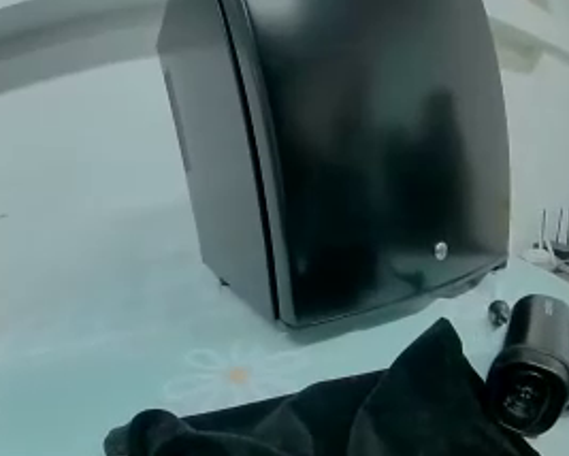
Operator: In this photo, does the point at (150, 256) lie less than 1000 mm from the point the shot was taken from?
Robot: Yes.
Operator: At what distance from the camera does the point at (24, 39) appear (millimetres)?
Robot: Somewhere near 647 mm.
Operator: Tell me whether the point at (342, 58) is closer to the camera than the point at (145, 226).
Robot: Yes.
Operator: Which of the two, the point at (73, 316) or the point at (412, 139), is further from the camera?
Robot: The point at (73, 316) lies farther out.
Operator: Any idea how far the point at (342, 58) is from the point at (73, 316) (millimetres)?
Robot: Around 579 mm.
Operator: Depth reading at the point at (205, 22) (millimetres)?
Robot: I'd estimate 357 mm.
